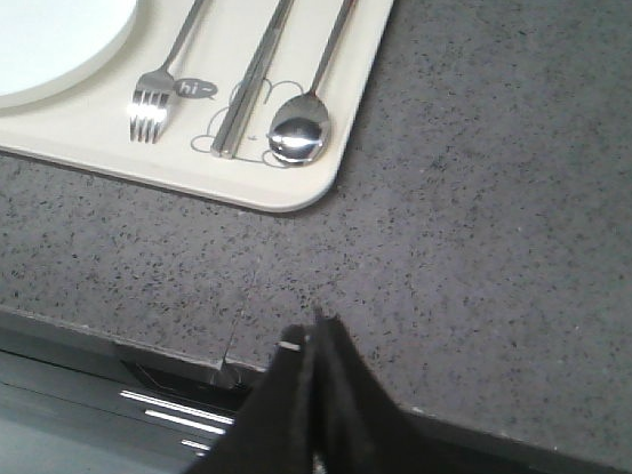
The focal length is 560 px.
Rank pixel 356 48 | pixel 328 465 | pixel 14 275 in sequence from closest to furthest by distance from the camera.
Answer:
1. pixel 328 465
2. pixel 14 275
3. pixel 356 48

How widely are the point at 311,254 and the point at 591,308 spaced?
0.478 feet

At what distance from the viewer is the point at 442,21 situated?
1.313 feet

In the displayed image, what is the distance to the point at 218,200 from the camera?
33.3cm

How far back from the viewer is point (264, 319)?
0.30 metres

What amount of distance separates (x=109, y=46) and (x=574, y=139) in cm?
30.4

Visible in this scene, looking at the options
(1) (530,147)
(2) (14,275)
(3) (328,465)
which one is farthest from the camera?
(1) (530,147)

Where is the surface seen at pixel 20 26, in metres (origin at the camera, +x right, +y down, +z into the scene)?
(-0.218, -0.155, 0.408)

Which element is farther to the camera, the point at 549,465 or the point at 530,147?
the point at 530,147

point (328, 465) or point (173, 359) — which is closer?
point (328, 465)

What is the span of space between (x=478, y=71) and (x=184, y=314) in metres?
0.24

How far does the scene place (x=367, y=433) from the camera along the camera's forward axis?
7.5cm

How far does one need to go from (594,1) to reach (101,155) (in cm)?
35.8

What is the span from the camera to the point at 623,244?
307 millimetres

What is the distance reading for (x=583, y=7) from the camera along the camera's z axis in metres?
0.40

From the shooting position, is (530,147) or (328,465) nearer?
(328,465)

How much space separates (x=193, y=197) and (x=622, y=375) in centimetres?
24.4

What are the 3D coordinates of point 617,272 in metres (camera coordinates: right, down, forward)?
(0.157, 0.018, 0.300)

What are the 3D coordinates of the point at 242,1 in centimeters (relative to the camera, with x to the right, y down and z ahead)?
(-5.5, -17.7, 41.7)

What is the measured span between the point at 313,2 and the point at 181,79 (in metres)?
0.12

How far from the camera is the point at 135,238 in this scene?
322mm

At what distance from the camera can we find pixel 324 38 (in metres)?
0.40

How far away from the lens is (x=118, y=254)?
318mm
